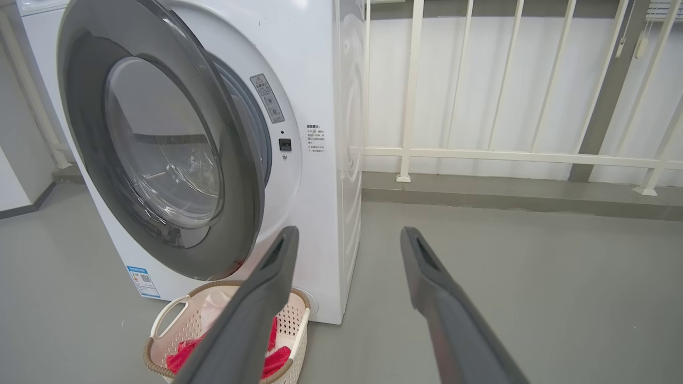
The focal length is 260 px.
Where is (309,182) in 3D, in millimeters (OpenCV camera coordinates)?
(-58, -60, 494)

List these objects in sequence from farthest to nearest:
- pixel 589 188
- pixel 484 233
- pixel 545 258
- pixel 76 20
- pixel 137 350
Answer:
pixel 589 188 > pixel 484 233 > pixel 545 258 > pixel 137 350 > pixel 76 20

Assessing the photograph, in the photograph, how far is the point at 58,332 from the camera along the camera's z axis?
689mm

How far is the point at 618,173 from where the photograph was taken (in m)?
1.311

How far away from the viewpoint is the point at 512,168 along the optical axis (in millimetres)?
1435

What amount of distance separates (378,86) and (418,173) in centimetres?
53.2

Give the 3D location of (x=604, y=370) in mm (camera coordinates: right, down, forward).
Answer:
(603, 358, 555)

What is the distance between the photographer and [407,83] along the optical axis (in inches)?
51.01

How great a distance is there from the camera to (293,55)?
401 millimetres

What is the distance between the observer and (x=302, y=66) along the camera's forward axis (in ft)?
1.335

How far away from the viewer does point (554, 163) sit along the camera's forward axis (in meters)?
1.386

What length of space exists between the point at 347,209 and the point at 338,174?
0.478 ft

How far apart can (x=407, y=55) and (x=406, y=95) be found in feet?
0.582

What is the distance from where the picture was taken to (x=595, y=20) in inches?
42.58

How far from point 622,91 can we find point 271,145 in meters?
1.695

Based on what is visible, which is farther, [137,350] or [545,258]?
[545,258]

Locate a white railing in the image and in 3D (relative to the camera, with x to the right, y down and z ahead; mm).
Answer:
(480, 154), at (710, -298, 1306)

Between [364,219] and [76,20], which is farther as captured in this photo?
[364,219]
